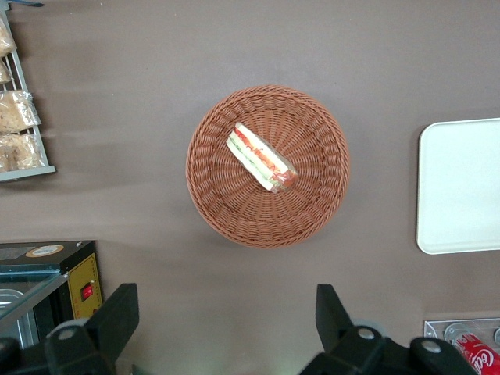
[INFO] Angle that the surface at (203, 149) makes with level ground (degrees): 59°
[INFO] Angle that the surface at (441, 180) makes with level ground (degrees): 1°
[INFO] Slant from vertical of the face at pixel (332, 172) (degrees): 37°
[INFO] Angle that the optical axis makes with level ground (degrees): 80°
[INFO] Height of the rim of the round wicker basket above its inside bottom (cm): 4.6 centimeters
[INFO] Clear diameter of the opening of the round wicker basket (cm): 27.6 centimeters
